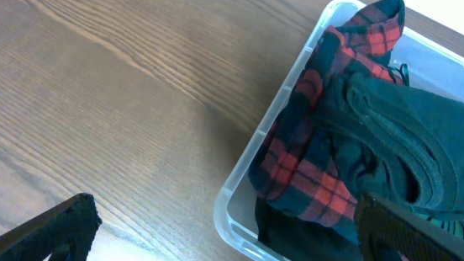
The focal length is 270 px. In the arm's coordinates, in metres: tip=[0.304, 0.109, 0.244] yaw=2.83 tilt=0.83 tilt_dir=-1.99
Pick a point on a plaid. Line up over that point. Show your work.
Plaid: pixel (293, 173)
Going straight down, the gripper lands at: (194, 212)
Offset right in the picture: about 0.082 m
Offset up in the picture: about 0.032 m
Picture right, in the arm's axes = (cos(yaw), sin(yaw)) = (cos(2.83), sin(2.83)) = (-0.952, 0.307)
Picture up, in the arm's axes = (-sin(yaw), cos(yaw)) = (-0.307, -0.952)
Move = offset right * picture right + offset up * picture up = 0.082 * (-0.952, 0.307) + 0.032 * (-0.307, -0.952) = (-0.088, -0.005) m
New position = tip + move = (0.304, 0.109) + (-0.088, -0.005) = (0.216, 0.104) m
Distance to move = sqrt((-0.088)^2 + (-0.005)^2) = 0.088 m
Lined up before moving (within 0.02 m)? 0.088 >= 0.02, so no
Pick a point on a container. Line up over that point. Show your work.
Container: pixel (445, 74)
Going straight down, the gripper lands at: (194, 212)
Offset right in the picture: about 0.264 m
Offset up in the picture: about 0.141 m
Picture right, in the arm's axes = (cos(yaw), sin(yaw)) = (cos(2.83), sin(2.83)) = (-0.952, 0.307)
Picture up, in the arm's axes = (-sin(yaw), cos(yaw)) = (-0.307, -0.952)
Move = offset right * picture right + offset up * picture up = 0.264 * (-0.952, 0.307) + 0.141 * (-0.307, -0.952) = (-0.295, -0.053) m
New position = tip + move = (0.304, 0.109) + (-0.295, -0.053) = (0.009, 0.056) m
Distance to move = sqrt((-0.295)^2 + (-0.053)^2) = 0.300 m
Lined up before moving (within 0.02 m)? 0.300 >= 0.02, so no
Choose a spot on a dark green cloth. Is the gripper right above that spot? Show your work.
Dark green cloth: pixel (408, 134)
Going straight down, the gripper lands at: (194, 212)
Offset right in the picture: about 0.159 m
Offset up in the picture: about 0.057 m
Picture right, in the arm's axes = (cos(yaw), sin(yaw)) = (cos(2.83), sin(2.83)) = (-0.952, 0.307)
Picture up, in the arm's axes = (-sin(yaw), cos(yaw)) = (-0.307, -0.952)
Move = offset right * picture right + offset up * picture up = 0.159 * (-0.952, 0.307) + 0.057 * (-0.307, -0.952) = (-0.169, -0.005) m
New position = tip + move = (0.304, 0.109) + (-0.169, -0.005) = (0.135, 0.104) m
Distance to move = sqrt((-0.169)^2 + (-0.005)^2) = 0.169 m
Lined up (within 0.02 m)? 0.169 >= 0.02, so no
